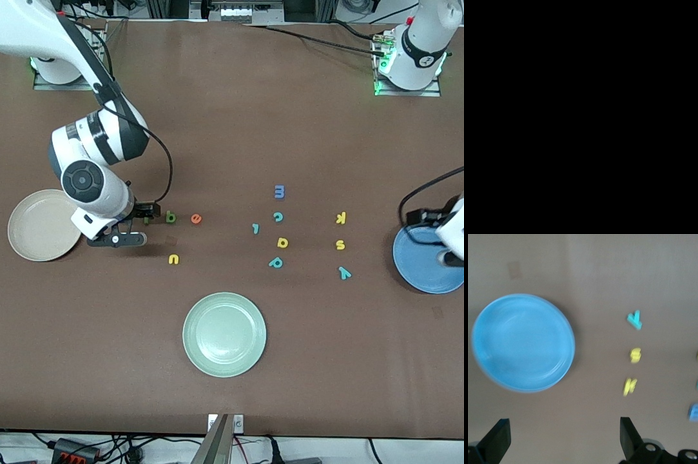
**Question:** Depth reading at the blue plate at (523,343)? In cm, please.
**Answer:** 37.5 cm

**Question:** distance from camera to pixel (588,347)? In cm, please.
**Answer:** 38.8 cm

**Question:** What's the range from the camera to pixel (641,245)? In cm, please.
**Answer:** 33.3 cm

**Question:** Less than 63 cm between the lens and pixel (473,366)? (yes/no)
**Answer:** Yes

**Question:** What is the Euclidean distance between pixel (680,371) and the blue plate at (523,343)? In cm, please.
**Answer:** 34.2 cm

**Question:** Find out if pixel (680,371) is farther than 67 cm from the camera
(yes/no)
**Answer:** No

